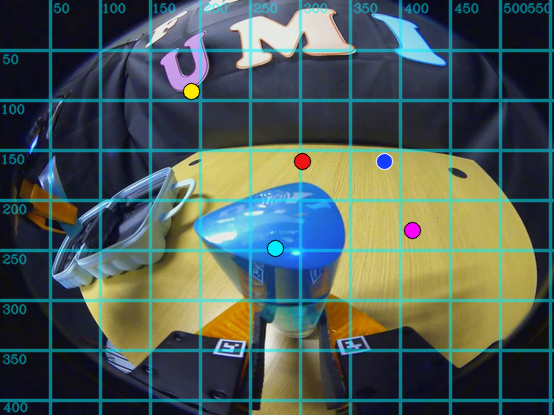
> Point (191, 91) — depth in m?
0.552 metres
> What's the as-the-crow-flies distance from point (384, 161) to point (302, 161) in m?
0.213 metres
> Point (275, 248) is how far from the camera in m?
0.054 metres
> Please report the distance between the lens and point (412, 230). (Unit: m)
0.212 metres
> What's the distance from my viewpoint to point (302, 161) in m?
0.467 metres
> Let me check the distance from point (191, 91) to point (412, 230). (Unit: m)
0.853 metres
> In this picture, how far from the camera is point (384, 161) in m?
0.396 metres
